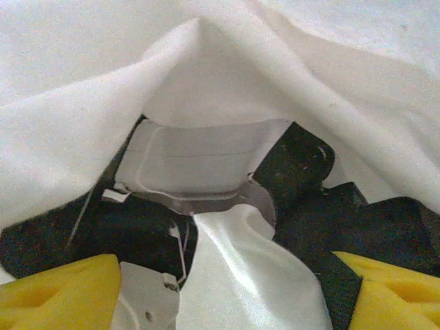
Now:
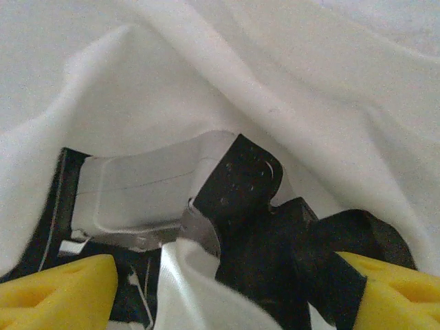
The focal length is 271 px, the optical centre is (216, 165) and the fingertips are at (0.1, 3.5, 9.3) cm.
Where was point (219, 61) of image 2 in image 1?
[280, 60]
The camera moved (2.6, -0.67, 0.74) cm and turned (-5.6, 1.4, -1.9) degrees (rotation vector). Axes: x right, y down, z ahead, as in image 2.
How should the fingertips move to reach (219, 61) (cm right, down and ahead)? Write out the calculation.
Match in image 1: (280, 60)
Lens distortion: small
Without the rotation = (280, 60) rotated by (5.6, -1.4, 1.9) degrees = (280, 31)
Parallax in x = 280 − 219 = 61 px
Pixels from centre = 280 − 216 = 64 px
Depth = (focal length × move right − pixels from centre × move ahead) / parallax = (271 × 2.6 − 64 × 0.74) / 61 = (704.6 − 47.36) / 61 = 657.24 / 61 = 10.8 cm
Right of the camera = (x − centre x) × depth / focal length = (219 − 216) × 10.8 / 271 = 0.1 cm
Down from the camera = (y − centre y) × depth / focal length = (61 − 165) × 10.8 / 271 = -4.1 cm
Offset = (right, down, depth) − fingertips = (0.1, -4.1, 10.8) − (0.1, 3.5, 9.3) = (0.0, -7.6, 1.5) cm
Between the fingers? no
